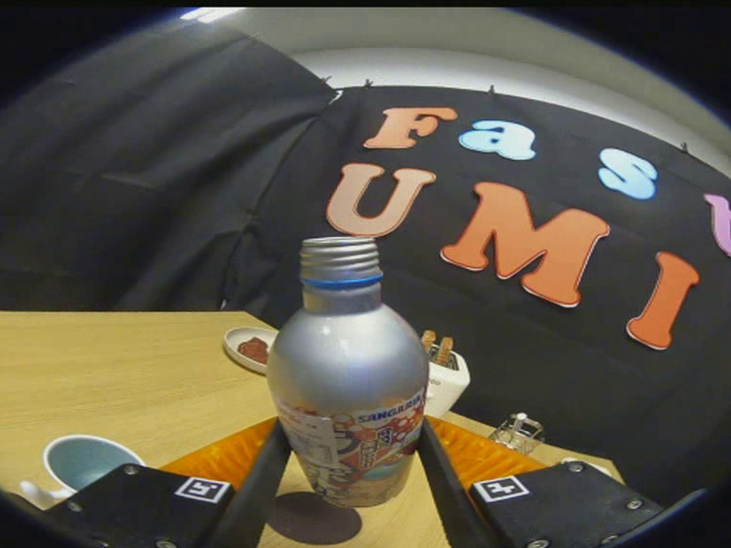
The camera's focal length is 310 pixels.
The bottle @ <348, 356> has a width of 6 centimetres.
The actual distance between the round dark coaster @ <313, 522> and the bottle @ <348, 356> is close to 26 centimetres.
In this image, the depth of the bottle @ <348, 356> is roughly 10 centimetres.
